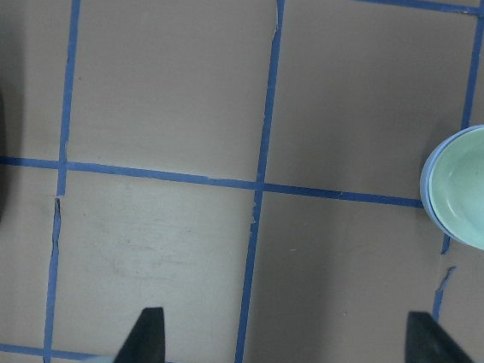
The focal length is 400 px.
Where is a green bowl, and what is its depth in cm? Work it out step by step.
Pixel: (472, 174)
Opposite edges: (471, 131), (471, 244)
Span in the image = 244 - 131 = 113 px
Actual span: about 12.7 cm
Distance from the camera = focal length * actual span / span in the image = 400 * 12.7 / 113 = 45.0 cm
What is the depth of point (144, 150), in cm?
48.8
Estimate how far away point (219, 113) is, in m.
0.484
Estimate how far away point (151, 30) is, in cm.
47.6
